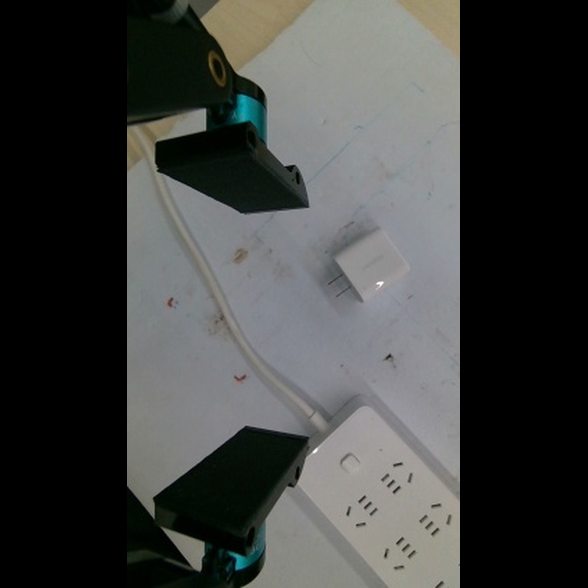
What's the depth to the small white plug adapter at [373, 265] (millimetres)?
253 millimeters.
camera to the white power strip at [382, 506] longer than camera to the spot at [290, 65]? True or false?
False.
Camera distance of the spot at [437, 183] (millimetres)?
276 millimeters.
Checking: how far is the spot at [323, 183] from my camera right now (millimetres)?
282 millimeters.
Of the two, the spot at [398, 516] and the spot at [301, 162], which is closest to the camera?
The spot at [398, 516].
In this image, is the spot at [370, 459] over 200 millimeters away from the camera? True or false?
True.
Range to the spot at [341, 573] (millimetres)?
262 millimeters.
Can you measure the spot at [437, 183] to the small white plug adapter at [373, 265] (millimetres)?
104 millimeters.
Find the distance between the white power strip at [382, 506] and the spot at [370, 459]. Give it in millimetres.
38 millimeters.
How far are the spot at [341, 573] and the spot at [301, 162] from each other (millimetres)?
371 millimeters.
